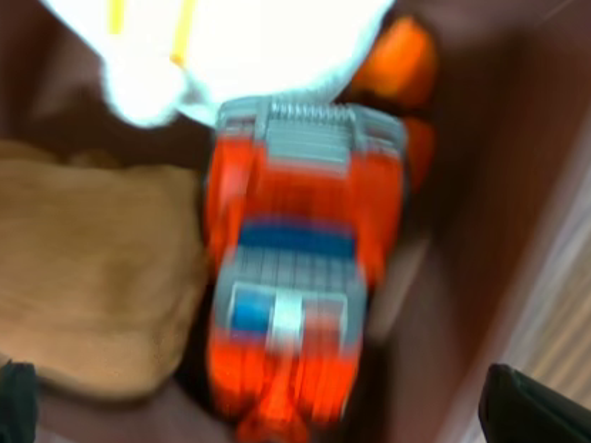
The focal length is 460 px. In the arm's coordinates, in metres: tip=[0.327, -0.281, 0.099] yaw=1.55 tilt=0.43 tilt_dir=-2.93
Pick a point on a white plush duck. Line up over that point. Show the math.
White plush duck: pixel (208, 34)
Spot straight below the gripper: (269, 342)
Error right in the image ~ -0.019 m
Error up in the image ~ 0.085 m
Image right, in the arm's axes = (cos(yaw), sin(yaw)) = (cos(1.55), sin(1.55)) = (0.021, 1.000)
Image up, in the arm's axes = (-sin(yaw), cos(yaw)) = (-1.000, 0.021)
Move = error right * image right + error up * image up = -0.019 * (0.021, 1.000) + 0.085 * (-1.000, 0.021) = (-0.085, -0.017) m
Goal = tip + move = (0.327, -0.281) + (-0.085, -0.017) = (0.242, -0.298) m
Distance to move = sqrt((-0.085)**2 + (-0.017)**2) = 0.087 m
Lined up already (within 0.02 m)? 0.087 >= 0.02, so no
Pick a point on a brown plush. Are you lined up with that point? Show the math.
Brown plush: pixel (34, 252)
Spot straight below the gripper: (269, 342)
Error right in the image ~ -0.065 m
Error up in the image ~ 0.024 m
Image right, in the arm's axes = (cos(yaw), sin(yaw)) = (cos(1.55), sin(1.55)) = (0.021, 1.000)
Image up, in the arm's axes = (-sin(yaw), cos(yaw)) = (-1.000, 0.021)
Move = error right * image right + error up * image up = -0.065 * (0.021, 1.000) + 0.024 * (-1.000, 0.021) = (-0.025, -0.064) m
Goal = tip + move = (0.327, -0.281) + (-0.025, -0.064) = (0.302, -0.345) m
Distance to move = sqrt((-0.025)**2 + (-0.064)**2) = 0.069 m
Lined up (within 0.02 m)? 0.069 >= 0.02, so no
